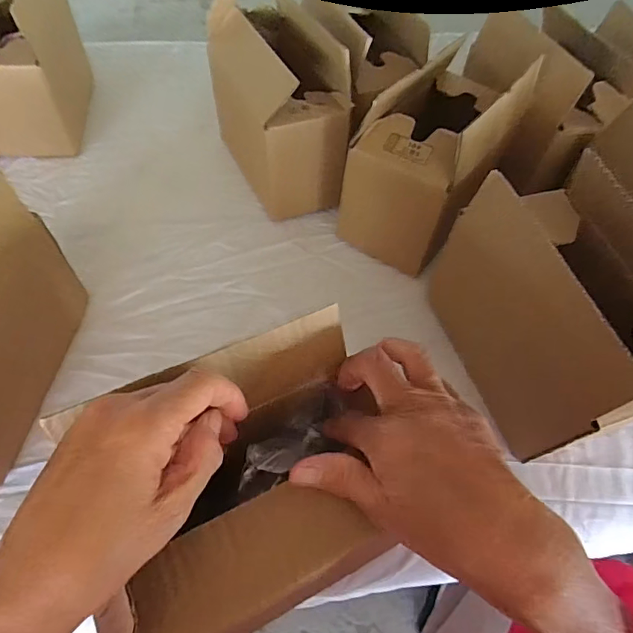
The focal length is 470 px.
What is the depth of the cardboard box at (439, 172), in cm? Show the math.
Edges: (542, 55), (402, 273)
True size ≈ 25.2 cm
Size in the image = √((542 − 402)² + (273 − 55)²) = 259 px
Distance from the camera = focal length × true size ÷ size in the image = 470 × 25.2 ÷ 259 = 45.7 cm
